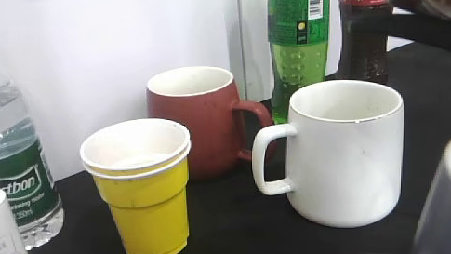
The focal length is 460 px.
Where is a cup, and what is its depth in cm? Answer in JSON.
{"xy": [343, 130], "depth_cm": 30.5}
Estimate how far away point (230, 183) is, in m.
0.398
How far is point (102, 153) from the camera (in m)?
0.313
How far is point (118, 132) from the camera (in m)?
0.326
